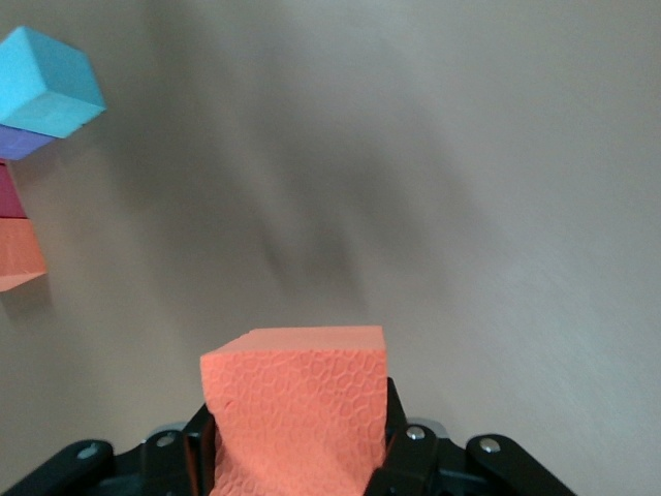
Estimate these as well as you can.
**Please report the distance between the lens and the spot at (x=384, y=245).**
30.3 cm

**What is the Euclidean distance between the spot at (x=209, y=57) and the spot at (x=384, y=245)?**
22.0 cm

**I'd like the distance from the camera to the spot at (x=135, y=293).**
37.4 cm

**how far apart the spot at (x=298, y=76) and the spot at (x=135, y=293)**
24.6 cm

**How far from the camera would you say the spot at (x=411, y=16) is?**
29.0 cm

